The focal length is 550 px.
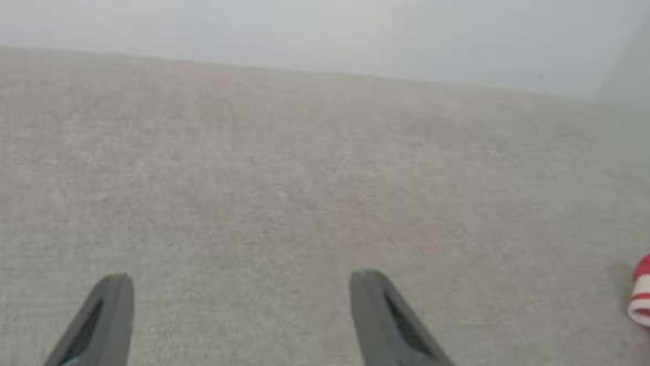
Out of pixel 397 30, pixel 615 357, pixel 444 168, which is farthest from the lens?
pixel 397 30

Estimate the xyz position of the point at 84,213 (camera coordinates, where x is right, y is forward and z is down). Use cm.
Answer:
(-9.5, 20.5, 1.2)

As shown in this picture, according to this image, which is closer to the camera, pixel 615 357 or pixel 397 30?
pixel 615 357

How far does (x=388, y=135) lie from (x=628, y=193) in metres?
0.141

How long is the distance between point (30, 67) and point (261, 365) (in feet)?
0.751

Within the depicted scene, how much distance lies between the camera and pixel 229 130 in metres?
0.286

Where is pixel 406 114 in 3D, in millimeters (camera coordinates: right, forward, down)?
(50, 357, -43)

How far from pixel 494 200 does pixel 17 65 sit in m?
0.269

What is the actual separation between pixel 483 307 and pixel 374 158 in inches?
4.07

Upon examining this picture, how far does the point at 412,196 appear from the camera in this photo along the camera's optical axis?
27.4cm

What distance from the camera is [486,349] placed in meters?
0.207

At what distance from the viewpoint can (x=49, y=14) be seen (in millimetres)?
453

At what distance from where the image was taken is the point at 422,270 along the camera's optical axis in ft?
0.762

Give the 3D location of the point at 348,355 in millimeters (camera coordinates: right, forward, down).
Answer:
(8, 186, 58)

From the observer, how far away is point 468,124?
1.201 ft

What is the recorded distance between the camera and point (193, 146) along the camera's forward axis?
26.4cm

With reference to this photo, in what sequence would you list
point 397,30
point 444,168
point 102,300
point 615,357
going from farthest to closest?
point 397,30, point 444,168, point 615,357, point 102,300

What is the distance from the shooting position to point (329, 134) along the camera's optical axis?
0.309m

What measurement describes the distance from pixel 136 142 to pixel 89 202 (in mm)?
50

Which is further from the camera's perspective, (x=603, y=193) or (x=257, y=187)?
(x=603, y=193)

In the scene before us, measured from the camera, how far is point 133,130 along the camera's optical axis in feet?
0.864

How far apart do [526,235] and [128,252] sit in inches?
7.22

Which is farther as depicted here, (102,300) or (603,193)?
(603,193)
